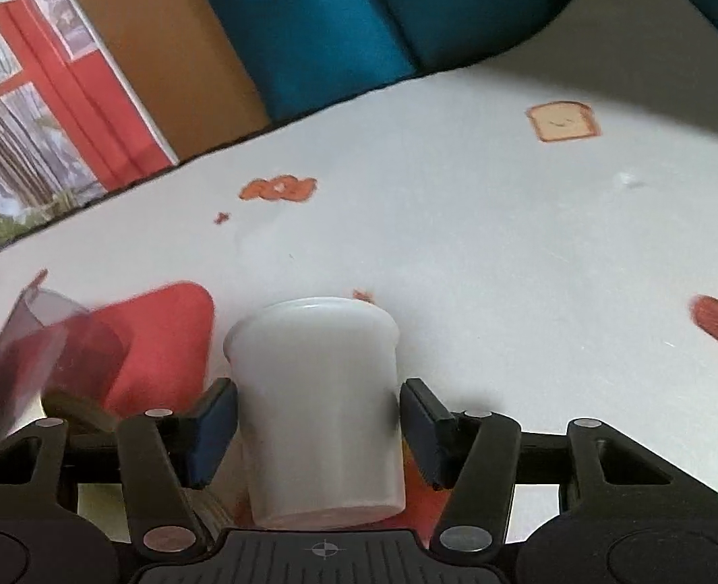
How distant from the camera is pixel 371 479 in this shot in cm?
12.5

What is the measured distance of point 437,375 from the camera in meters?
0.189

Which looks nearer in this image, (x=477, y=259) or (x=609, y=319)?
(x=609, y=319)

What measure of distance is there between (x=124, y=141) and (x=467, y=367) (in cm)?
58.9

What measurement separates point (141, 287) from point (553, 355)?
0.242m

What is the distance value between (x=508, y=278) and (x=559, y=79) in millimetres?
165

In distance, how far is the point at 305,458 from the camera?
0.124m

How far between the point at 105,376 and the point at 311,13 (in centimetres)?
27.2

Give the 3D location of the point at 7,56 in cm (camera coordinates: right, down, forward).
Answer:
(-44.3, -29.7, 47.2)

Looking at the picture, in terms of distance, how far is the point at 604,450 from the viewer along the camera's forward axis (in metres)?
0.081

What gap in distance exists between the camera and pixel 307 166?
0.316 metres

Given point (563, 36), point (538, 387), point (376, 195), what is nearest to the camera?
point (538, 387)

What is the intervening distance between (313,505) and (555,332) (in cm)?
11.3

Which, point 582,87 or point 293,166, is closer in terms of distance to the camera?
point 582,87

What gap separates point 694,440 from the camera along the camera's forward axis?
0.135m

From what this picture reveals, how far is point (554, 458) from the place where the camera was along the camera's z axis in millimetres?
88

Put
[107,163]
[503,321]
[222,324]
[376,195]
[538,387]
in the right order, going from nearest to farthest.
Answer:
[538,387] < [503,321] < [222,324] < [376,195] < [107,163]

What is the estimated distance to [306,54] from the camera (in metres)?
0.343

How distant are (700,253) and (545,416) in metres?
0.098

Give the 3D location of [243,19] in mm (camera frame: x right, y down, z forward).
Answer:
(-81, -195, 316)

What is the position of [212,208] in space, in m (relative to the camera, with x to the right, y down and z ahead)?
(-0.098, -0.056, 0.325)

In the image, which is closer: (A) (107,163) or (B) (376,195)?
(B) (376,195)

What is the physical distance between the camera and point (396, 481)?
0.130 metres
